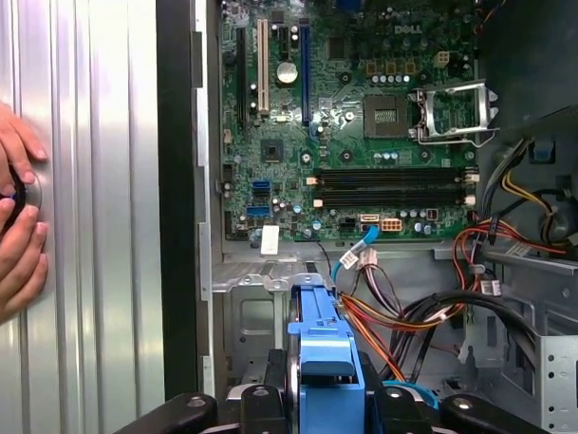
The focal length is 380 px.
Input: is point (418, 199) further away than 30 inches from cam
Write 1 for yes and 0 for no.
Output: 0
Input: From the camera's point of view, is point (380, 318) or point (12, 404) farther away?
Output: Out of point (12, 404) and point (380, 318), the one further from the camera is point (12, 404).
Input: How much more distant from the viewpoint is point (490, 178) than point (265, 389)? Use inches.
Output: With point (265, 389) set to zero depth, point (490, 178) sits at 10.0 inches.
Input: Say which is more distant from the camera: point (389, 352) or point (223, 77).
Output: Seen from the camera, of point (389, 352) and point (223, 77) the further one is point (223, 77).
Input: how far between point (223, 77) and point (380, 318)
Use inches.
Output: The real-world distance between point (223, 77) and point (380, 318) is approximately 10.5 inches.
Input: What's the as-the-crow-flies distance from point (389, 352) to point (490, 178)? Use inches.
Output: A string stretched from point (389, 352) to point (490, 178) would measure 7.8 inches.
